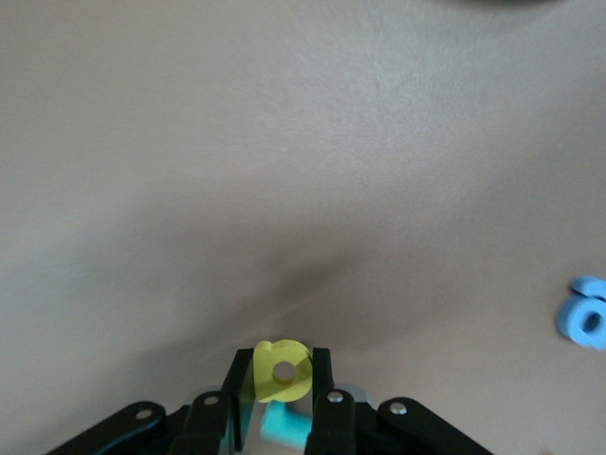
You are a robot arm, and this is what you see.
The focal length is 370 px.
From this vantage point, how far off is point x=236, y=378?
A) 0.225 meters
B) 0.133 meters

B

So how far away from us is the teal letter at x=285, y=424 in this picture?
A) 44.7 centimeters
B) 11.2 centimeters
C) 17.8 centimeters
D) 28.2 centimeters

C

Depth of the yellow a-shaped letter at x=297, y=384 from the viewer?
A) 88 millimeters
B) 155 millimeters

B

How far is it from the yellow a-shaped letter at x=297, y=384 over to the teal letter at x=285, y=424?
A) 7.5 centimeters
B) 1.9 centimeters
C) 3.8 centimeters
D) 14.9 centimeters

C

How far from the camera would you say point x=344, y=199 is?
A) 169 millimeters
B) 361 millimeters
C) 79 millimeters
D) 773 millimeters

A

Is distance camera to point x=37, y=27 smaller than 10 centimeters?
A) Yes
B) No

B

